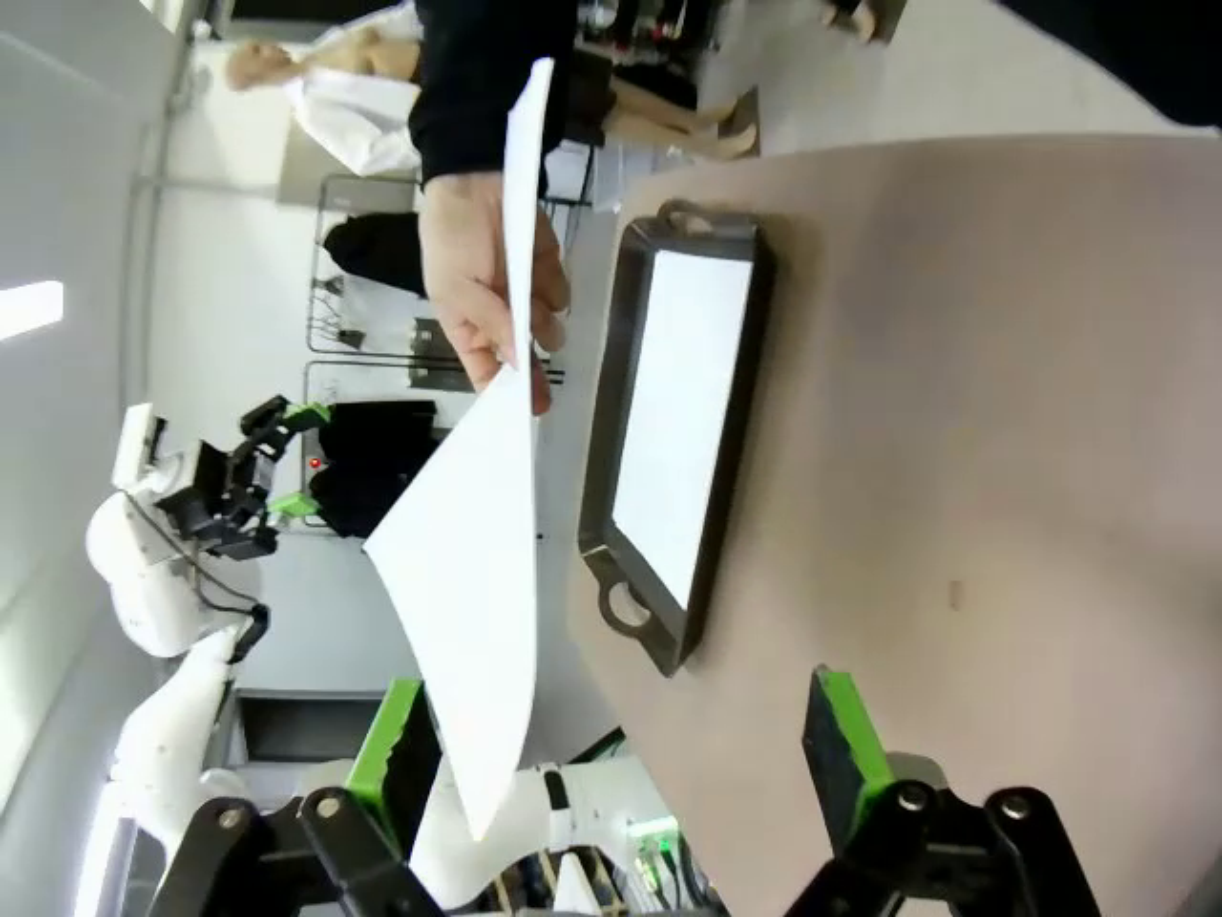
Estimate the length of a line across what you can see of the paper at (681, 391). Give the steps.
Actual span: about 29.8 cm
Edge pixels: (651, 567), (704, 259)
Span in pixels = sqrt((704 - 651)^2 + (567 - 259)^2) = 313 px
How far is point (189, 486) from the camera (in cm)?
51.8
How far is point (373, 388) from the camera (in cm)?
419.9
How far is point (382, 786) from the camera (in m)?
0.100
